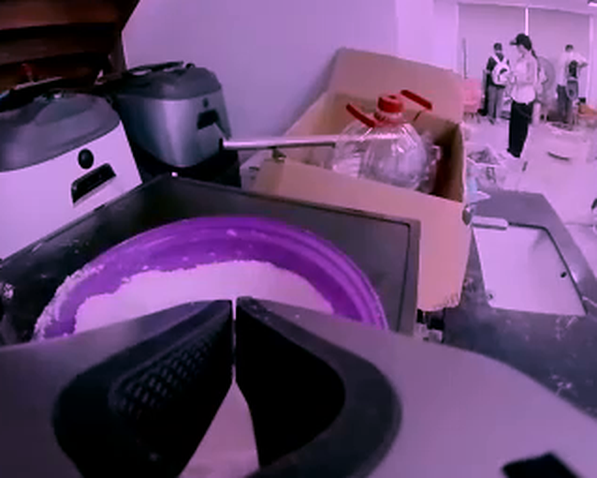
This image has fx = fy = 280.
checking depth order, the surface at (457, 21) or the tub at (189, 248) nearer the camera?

The tub at (189, 248)

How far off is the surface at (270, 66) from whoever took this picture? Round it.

122 centimeters

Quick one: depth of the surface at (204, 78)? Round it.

105 centimeters

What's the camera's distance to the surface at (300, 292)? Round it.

19 centimeters

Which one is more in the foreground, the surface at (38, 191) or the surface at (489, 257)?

The surface at (38, 191)

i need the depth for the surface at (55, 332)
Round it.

12 centimeters

